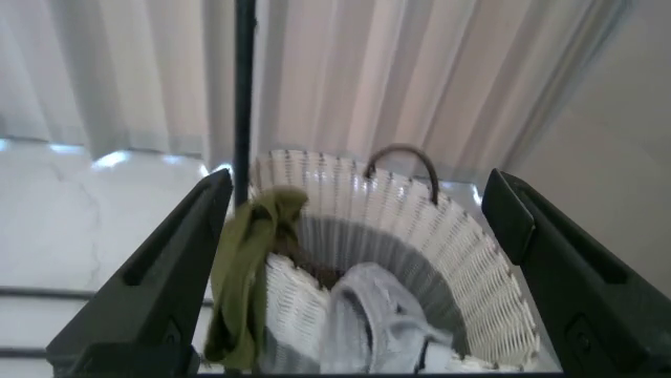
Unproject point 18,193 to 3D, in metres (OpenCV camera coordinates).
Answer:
(-0.974, 0.013, 1.034)

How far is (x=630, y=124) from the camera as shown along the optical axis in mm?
818

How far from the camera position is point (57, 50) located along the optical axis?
1.075 meters

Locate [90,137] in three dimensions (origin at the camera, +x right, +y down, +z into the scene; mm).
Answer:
(-851, -185, 1177)

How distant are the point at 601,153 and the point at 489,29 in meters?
0.560

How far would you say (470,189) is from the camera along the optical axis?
5.058 ft

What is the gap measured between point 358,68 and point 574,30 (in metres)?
0.779

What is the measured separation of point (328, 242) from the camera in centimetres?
76.9

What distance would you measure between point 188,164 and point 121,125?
10.71 inches

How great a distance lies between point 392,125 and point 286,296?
0.992 metres

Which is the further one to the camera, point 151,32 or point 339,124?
point 339,124

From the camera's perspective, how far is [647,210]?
2.479 feet

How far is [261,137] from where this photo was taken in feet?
4.050

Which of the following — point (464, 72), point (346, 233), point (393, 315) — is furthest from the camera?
point (464, 72)

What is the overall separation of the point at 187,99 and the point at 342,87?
561mm

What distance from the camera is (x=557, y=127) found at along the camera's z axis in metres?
1.022

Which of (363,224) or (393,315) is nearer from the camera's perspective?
(393,315)

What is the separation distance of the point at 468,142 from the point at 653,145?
2.262ft

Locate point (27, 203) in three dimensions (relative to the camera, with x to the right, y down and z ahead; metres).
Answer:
(-0.924, 0.041, 1.011)

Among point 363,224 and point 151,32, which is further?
point 151,32

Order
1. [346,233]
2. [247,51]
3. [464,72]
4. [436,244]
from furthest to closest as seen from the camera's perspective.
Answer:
[464,72] → [346,233] → [436,244] → [247,51]

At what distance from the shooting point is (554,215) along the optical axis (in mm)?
172

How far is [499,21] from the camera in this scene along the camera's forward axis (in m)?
1.144
